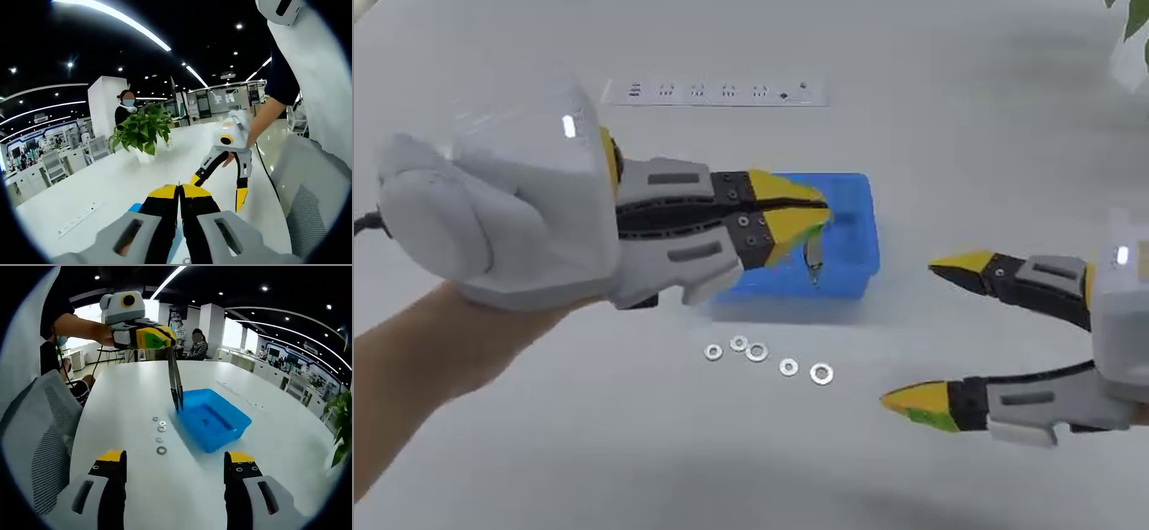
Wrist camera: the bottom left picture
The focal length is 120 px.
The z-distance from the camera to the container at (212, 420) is 28.9 centimetres.
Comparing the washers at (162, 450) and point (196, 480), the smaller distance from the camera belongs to point (196, 480).
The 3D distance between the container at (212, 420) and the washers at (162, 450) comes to 15.2 centimetres.
